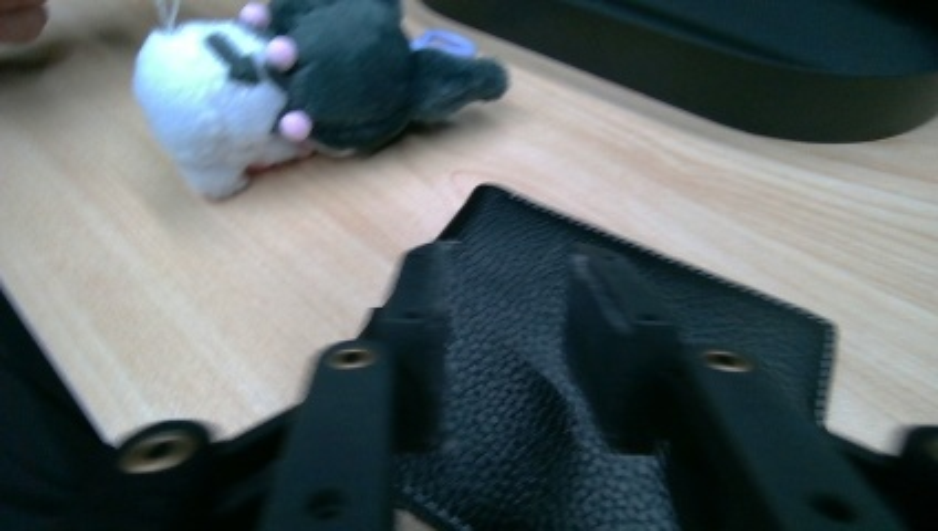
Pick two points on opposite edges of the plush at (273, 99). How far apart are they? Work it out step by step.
Actual size: about 12.6 cm
Opposite edges: (138, 99), (496, 99)
Size in pixels = 496 - 138 = 358 px
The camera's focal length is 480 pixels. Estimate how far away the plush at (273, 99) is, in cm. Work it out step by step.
Depth = focal length * actual size / size in pixels = 480 * 12.6 / 358 = 16.9 cm
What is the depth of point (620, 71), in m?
0.213
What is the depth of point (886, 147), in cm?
18.7
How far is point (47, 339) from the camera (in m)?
0.148
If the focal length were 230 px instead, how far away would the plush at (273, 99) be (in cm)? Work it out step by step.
Depth = focal length * actual size / size in pixels = 230 * 12.6 / 358 = 8.1 cm
